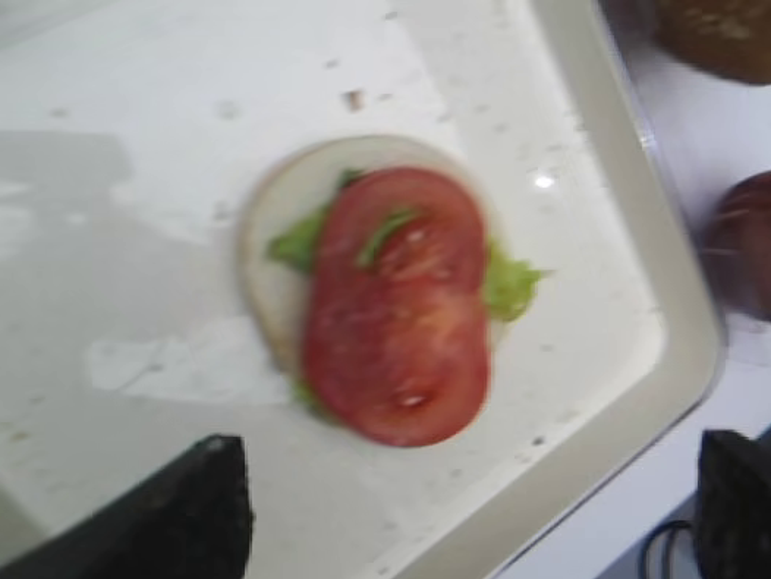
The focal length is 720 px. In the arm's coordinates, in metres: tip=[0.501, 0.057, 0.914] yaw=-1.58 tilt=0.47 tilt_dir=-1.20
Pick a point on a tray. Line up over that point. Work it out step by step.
Tray: pixel (147, 113)
Spot straight below the gripper: (318, 346)
Offset right in the image ≈ -0.040 m
Offset up in the image ≈ 0.068 m
Image right, in the arm's axes = (cos(yaw), sin(yaw)) = (cos(-1.58), sin(-1.58)) = (-0.009, -1.000)
Image up, in the arm's axes = (-sin(yaw), cos(yaw)) = (1.000, -0.009)
Move = offset right × image right + offset up × image up = -0.040 × (-0.009, -1.000) + 0.068 × (1.000, -0.009) = (0.068, 0.039) m
New position = tip + move = (0.501, 0.057) + (0.068, 0.039) = (0.569, 0.096) m
Distance to move = √(0.068² + 0.039²) = 0.078 m
Lined up to begin with (within 0.02 m)? 0.078 ≥ 0.02, so no
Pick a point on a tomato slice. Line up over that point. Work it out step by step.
Tomato slice: pixel (395, 355)
Spot straight below the gripper: (318, 346)
Offset right in the image ≈ 0.023 m
Offset up in the image ≈ -0.005 m
Image right, in the arm's axes = (cos(yaw), sin(yaw)) = (cos(-1.58), sin(-1.58)) = (-0.009, -1.000)
Image up, in the arm's axes = (-sin(yaw), cos(yaw)) = (1.000, -0.009)
Move = offset right × image right + offset up × image up = 0.023 × (-0.009, -1.000) + (-0.005) × (1.000, -0.009) = (-0.005, -0.023) m
New position = tip + move = (0.501, 0.057) + (-0.005, -0.023) = (0.496, 0.034) m
Distance to move = √((-0.005)² + (-0.023)²) = 0.024 m
Lined up to begin with (within 0.02 m)? 0.024 ≥ 0.02, so no
